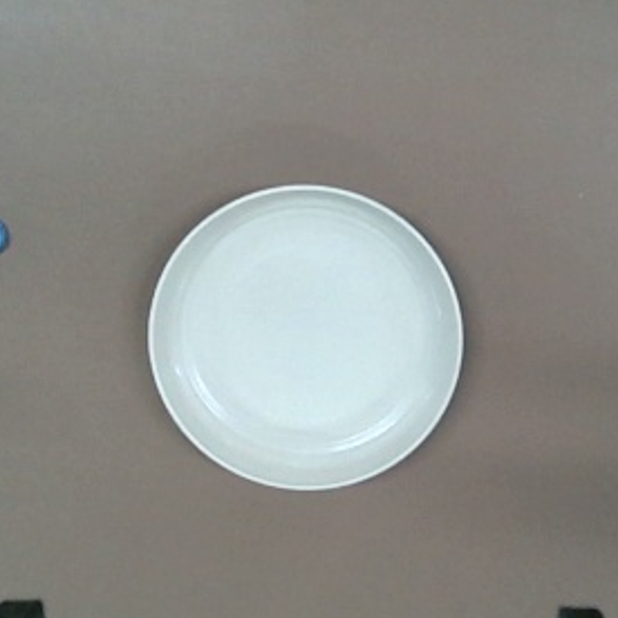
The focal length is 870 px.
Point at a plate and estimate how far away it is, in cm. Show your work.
Position in the image: (303, 334)
Endpoints: (148, 338), (462, 338)
Span in the image = 462 - 148 = 314 px
True span ≈ 19.9 cm
Depth = focal length · true span / span in the image = 870 · 19.9 / 314 = 55.1 cm
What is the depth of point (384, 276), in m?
0.56
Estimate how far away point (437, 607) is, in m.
0.61
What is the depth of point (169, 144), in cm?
54.9
